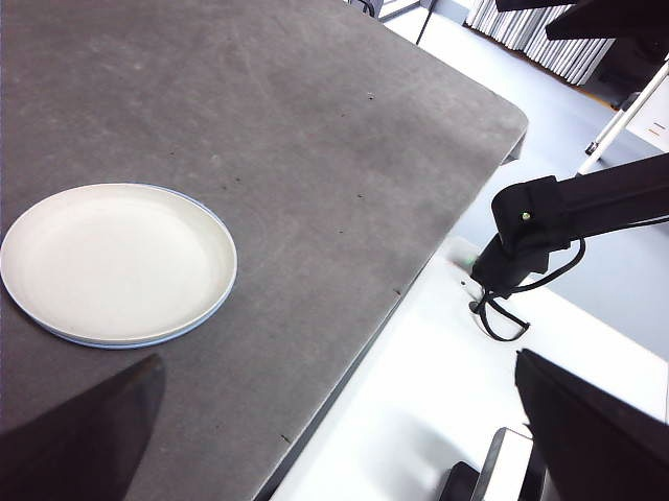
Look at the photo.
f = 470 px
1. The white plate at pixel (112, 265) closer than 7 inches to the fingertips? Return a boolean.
False
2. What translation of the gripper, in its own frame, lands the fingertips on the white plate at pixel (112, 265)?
Left by 9.1 inches, then down by 4.3 inches, then forward by 13.2 inches
